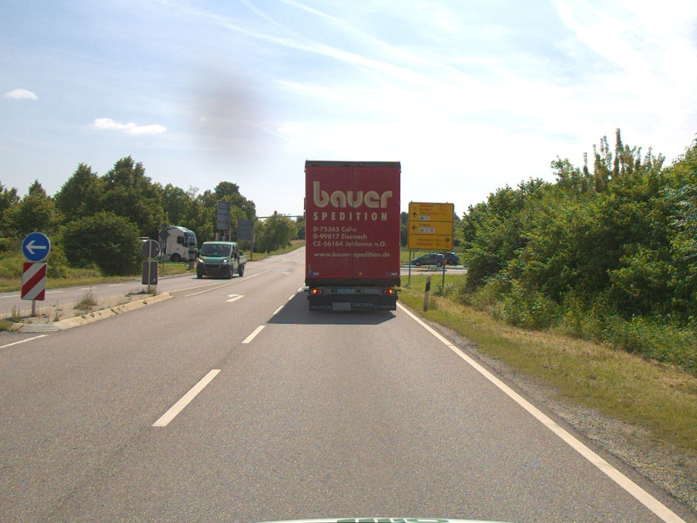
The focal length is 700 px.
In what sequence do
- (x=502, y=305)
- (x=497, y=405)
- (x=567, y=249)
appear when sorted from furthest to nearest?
(x=502, y=305)
(x=567, y=249)
(x=497, y=405)

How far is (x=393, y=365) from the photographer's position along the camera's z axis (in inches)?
393

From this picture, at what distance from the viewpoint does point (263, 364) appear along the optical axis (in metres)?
9.97

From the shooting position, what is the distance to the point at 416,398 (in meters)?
7.70

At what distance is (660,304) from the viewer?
13075mm

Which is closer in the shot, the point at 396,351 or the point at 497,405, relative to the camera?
the point at 497,405

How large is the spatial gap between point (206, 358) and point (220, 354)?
44 centimetres

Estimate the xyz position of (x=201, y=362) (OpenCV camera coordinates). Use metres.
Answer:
(-2.08, 1.37, 9.98)

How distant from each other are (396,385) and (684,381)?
403 centimetres

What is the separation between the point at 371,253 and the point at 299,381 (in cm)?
1014

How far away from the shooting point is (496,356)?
11.1 meters

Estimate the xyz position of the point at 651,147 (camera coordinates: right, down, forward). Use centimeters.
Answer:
(1308, -466, 3018)

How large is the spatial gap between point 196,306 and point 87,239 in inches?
1333

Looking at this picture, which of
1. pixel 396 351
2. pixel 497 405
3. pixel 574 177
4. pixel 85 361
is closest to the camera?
pixel 497 405

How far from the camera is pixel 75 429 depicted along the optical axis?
619cm

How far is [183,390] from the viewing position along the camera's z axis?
797 cm

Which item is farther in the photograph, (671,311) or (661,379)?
(671,311)

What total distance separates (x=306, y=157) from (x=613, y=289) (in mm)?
8142

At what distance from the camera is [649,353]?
39.4ft

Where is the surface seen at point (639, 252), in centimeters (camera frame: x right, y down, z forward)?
(592, -17, 1426)

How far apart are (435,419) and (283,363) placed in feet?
12.6

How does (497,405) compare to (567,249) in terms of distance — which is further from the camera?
(567,249)

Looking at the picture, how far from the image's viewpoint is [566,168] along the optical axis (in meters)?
29.9
